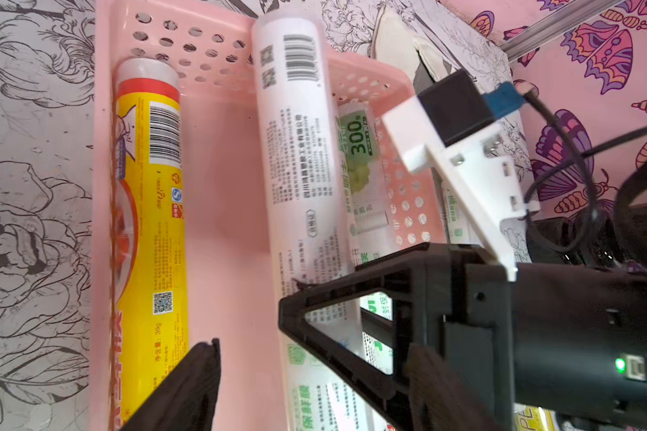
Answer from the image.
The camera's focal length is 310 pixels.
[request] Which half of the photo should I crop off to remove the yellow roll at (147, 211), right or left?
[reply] Left
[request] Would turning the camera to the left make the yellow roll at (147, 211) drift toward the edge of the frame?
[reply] No
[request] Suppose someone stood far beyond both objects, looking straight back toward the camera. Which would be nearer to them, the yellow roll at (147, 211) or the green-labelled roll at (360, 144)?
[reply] The green-labelled roll
